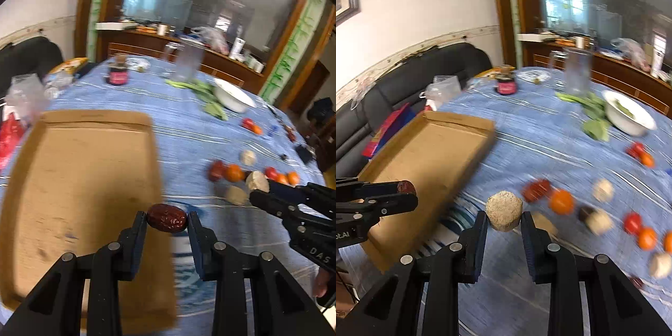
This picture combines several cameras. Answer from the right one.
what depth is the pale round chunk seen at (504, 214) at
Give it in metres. About 0.115 m
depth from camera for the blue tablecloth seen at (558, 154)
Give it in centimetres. About 27.6 cm
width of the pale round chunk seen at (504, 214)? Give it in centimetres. About 2.7 cm
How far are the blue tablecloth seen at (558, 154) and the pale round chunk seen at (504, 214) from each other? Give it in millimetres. About 198 mm
